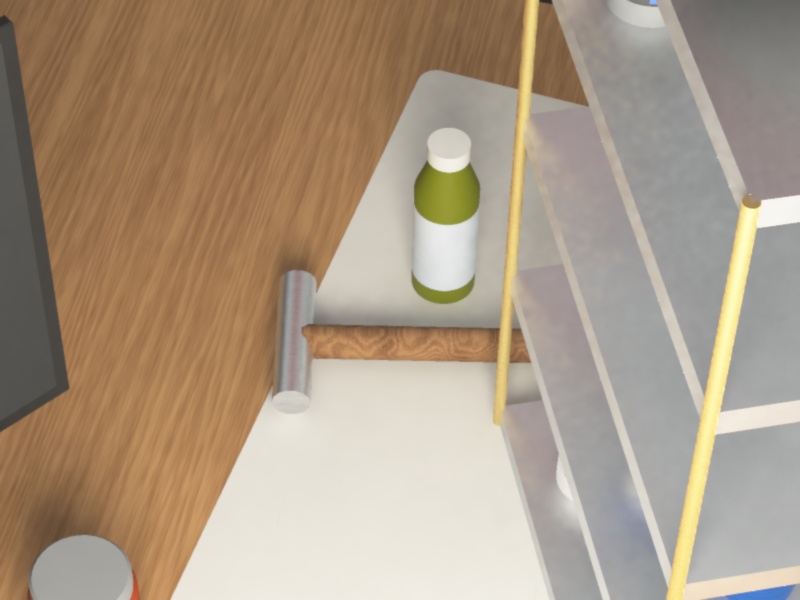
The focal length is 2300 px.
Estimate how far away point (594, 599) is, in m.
1.492
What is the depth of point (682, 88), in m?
1.188
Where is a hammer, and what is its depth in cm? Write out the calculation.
Position in the image: (362, 343)
Edges: (276, 340), (497, 354)
Size in the image = sqrt((497 - 276)^2 + (354 - 340)^2) = 221 px
Actual size ≈ 15.6 cm
Depth = focal length * actual size / size in the image = 2300 * 15.6 / 221 = 162.4 cm
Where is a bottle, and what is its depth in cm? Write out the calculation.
Position in the image: (445, 220)
Edges: (413, 215), (478, 216)
Size in the image = sqrt((478 - 413)^2 + (216 - 215)^2) = 65 px
Actual size ≈ 4.6 cm
Depth = focal length * actual size / size in the image = 2300 * 4.6 / 65 = 162.8 cm
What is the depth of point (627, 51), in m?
1.205
